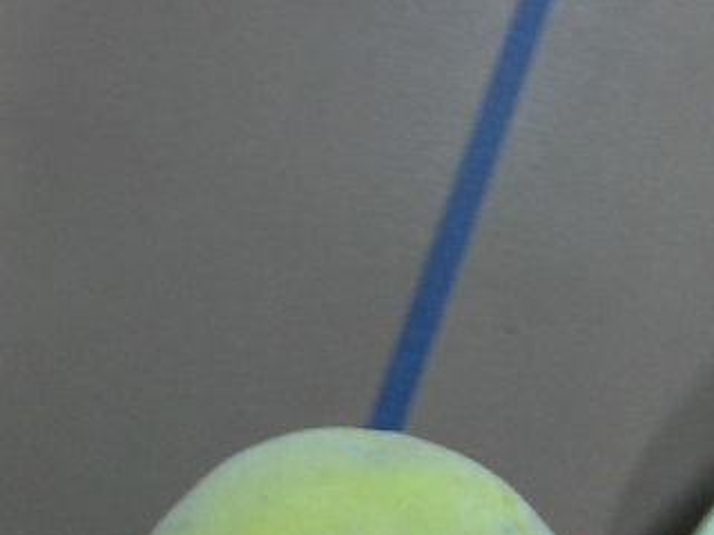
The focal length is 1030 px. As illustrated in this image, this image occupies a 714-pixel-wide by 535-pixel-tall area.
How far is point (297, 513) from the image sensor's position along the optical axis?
6.24 inches

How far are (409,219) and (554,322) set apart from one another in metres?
0.051

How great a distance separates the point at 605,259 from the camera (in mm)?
313

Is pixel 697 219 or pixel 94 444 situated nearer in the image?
pixel 94 444

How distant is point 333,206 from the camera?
12.00 inches

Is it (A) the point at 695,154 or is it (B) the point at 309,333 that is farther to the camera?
(A) the point at 695,154

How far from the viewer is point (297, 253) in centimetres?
30.2

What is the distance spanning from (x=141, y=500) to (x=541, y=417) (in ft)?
0.378

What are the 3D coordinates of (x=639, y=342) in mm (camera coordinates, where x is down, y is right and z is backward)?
(21, 82, -311)

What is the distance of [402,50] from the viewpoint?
1.027 feet

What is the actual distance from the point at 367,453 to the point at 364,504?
12 mm

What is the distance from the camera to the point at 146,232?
11.69 inches

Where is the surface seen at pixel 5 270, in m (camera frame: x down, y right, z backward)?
(0.001, -0.101, -0.291)

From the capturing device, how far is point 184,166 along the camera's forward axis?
30.1cm

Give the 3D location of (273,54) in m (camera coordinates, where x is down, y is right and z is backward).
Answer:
(-0.065, -0.025, -0.308)

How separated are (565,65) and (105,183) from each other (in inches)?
5.68

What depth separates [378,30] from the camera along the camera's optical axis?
31.3 cm

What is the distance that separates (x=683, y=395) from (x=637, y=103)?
0.288 ft

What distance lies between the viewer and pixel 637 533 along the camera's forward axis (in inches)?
11.97

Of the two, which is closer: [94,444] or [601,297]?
[94,444]

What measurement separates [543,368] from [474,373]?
20mm
